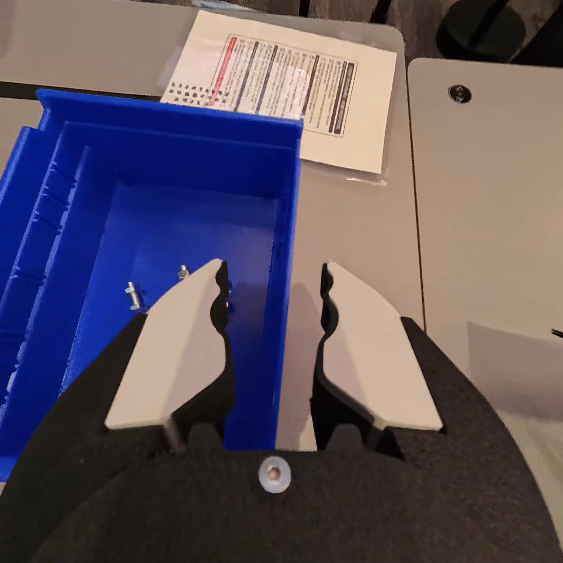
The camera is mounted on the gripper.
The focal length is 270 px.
Let me know the depth of the grey desk at pixel [479, 240].
A: 81 millimetres
B: 168 millimetres
C: 347 millimetres
=> C
Could you estimate how far the spot at [220, 34] is from the camera?
A: 370 millimetres
B: 171 millimetres
C: 79 millimetres
=> A
How far does the printed sheet at pixel [349, 149] lie from the point of view of this shot?
A: 575 millimetres
B: 337 millimetres
C: 982 millimetres
D: 1677 millimetres
=> B
Is the blue bin at pixel [169, 156] nearer to the point the photo was taken from than the spot at [150, 360]?
A: No
B: Yes
=> A
What is the depth value of the spot at [288, 431]?
A: 598 millimetres
B: 393 millimetres
C: 169 millimetres
D: 258 millimetres
=> D
How much more remote from the camera is the spot at [492, 47] than the spot at [205, 145]?
A: 1015 millimetres
B: 3895 millimetres
C: 7629 millimetres
D: 1988 millimetres
=> A
I want to know how far the spot at [205, 145] is from the printed sheet at pixel [349, 149].
A: 87 millimetres
B: 371 millimetres
C: 180 millimetres
=> C
camera to the spot at [110, 356] distance pls
A: 144 millimetres
B: 75 millimetres
=> B
